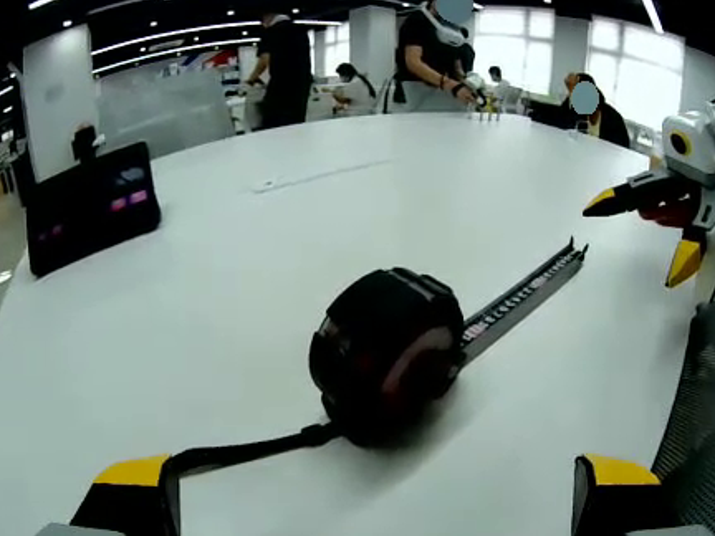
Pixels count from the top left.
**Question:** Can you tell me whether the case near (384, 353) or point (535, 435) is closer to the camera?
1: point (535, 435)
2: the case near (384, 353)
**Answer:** 2

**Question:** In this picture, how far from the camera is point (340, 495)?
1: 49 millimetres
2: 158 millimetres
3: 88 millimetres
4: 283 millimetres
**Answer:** 2

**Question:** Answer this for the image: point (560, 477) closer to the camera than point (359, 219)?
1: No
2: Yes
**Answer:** 2

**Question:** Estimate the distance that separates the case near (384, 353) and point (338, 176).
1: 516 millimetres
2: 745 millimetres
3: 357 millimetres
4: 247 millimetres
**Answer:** 1

